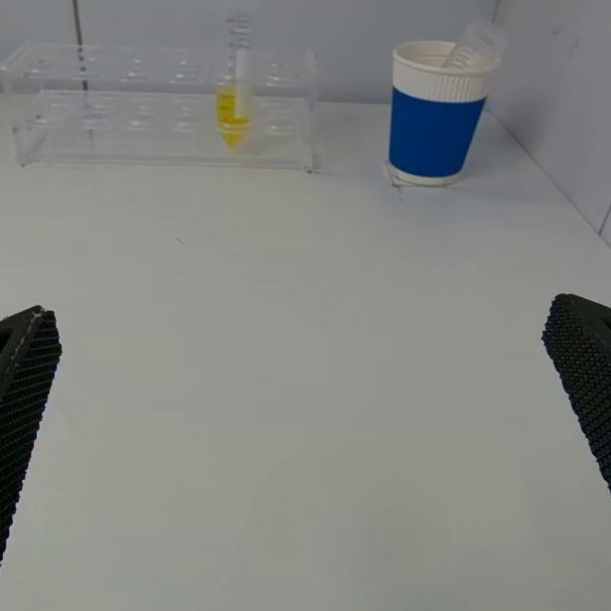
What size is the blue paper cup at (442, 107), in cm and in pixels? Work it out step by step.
Actual size ~ 11.1 cm
Endpoints: (439, 184), (446, 42)
Size in the image = sqrt((446 - 439)**2 + (184 - 42)**2) = 142 px
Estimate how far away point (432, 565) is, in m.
0.243
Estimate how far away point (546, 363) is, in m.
0.340
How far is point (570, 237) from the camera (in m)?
0.452
